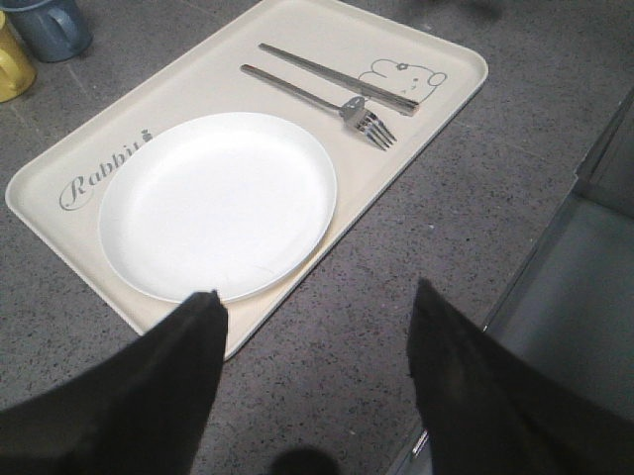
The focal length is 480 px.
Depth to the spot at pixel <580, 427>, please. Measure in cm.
6.7 centimetres
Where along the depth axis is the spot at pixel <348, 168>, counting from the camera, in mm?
404 millimetres
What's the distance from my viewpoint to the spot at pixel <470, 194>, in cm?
37.8 centimetres
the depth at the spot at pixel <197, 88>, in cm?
48.4 centimetres
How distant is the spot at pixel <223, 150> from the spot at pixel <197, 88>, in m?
0.100 metres
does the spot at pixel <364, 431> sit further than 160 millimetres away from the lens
yes
